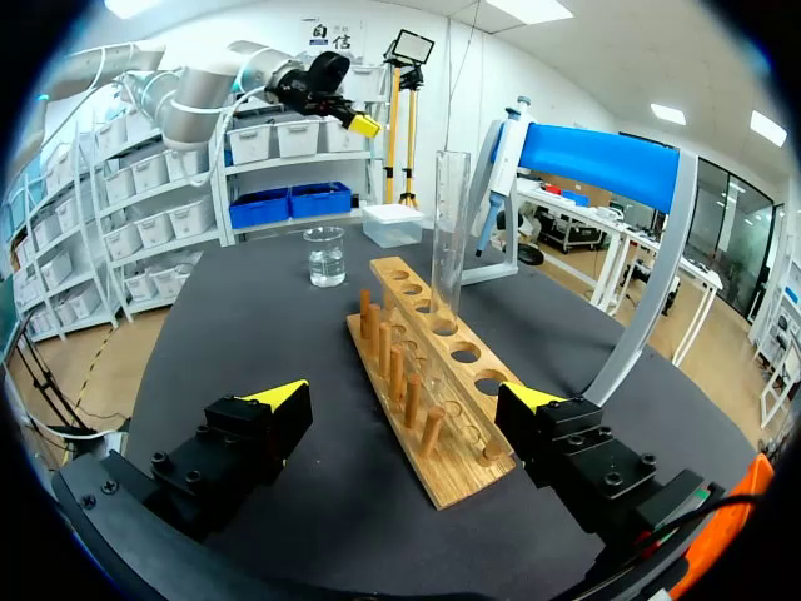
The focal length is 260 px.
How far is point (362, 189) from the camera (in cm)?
226.2
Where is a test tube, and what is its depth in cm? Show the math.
Position in the image: (452, 224)
Edge pixels: (433, 242), (465, 244)
Size in the image = √((465 - 433)² + (244 - 242)²) = 32 px
True size ≈ 2.0 cm
Depth = focal length · true size / size in the image = 260 · 2.0 / 32 = 16.2 cm
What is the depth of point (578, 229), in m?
2.732
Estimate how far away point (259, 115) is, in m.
1.479
